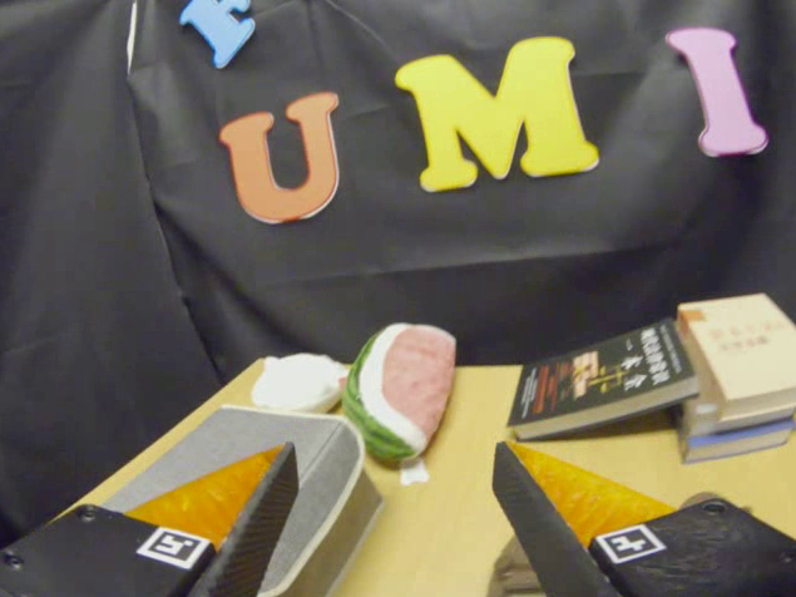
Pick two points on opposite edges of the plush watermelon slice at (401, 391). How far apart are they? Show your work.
True span ≈ 14.5 cm
Edges: (346, 380), (447, 401)
Span in the image = √((447 - 346)² + (401 - 380)²) = 103 px
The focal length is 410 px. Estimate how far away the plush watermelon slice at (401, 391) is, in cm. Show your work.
Distance from the camera = focal length · true span / span in the image = 410 · 14.5 / 103 = 57.7 cm
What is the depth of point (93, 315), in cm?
80.9
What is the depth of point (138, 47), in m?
0.878
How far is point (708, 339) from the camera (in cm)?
43.3
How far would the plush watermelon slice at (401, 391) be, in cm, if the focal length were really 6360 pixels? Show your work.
Distance from the camera = focal length · true span / span in the image = 6360 · 14.5 / 103 = 895.3 cm
